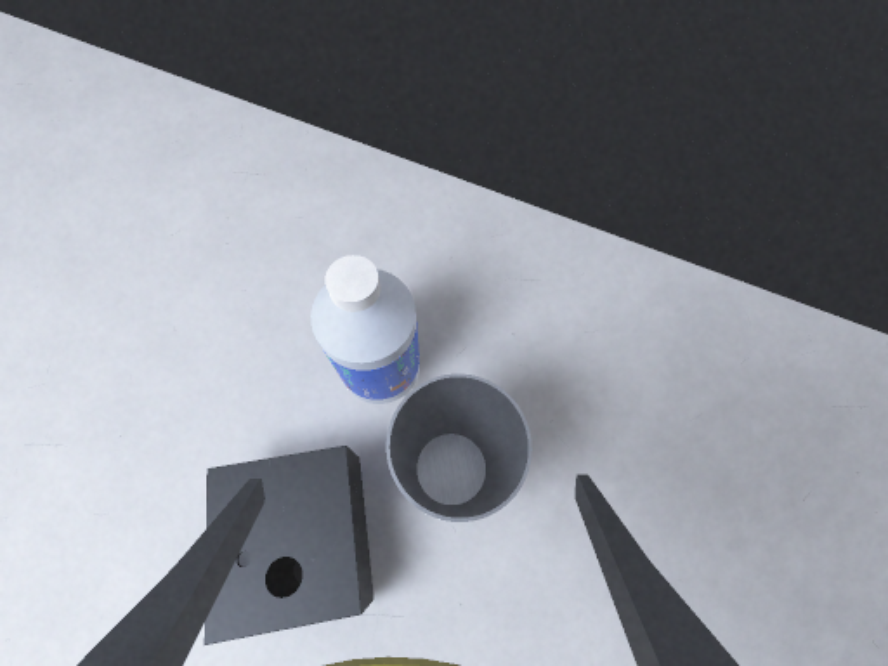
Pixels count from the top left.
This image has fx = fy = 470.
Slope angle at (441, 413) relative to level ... 84°
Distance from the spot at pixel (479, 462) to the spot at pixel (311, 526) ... 13.9 centimeters
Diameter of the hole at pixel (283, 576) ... 2.3 centimeters
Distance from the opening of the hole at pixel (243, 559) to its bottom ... 0.3 centimeters
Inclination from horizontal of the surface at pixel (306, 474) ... 0°
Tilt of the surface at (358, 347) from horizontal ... 56°
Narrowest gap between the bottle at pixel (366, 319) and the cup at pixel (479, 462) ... 3.2 centimeters
